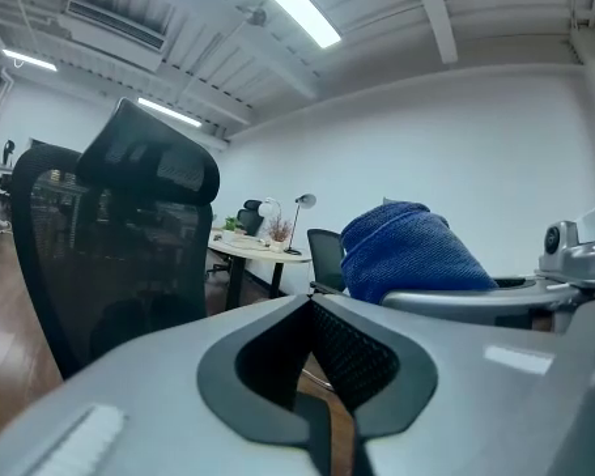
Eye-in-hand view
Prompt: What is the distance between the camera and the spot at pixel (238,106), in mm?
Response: About 3148 millimetres from the camera.

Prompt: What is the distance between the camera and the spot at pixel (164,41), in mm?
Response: About 1396 millimetres from the camera.

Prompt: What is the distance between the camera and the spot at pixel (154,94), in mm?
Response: About 2888 millimetres from the camera.

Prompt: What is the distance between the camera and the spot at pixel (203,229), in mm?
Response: About 593 millimetres from the camera.

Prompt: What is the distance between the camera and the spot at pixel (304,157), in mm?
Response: About 2465 millimetres from the camera.

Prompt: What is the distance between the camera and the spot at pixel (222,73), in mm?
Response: About 2339 millimetres from the camera.

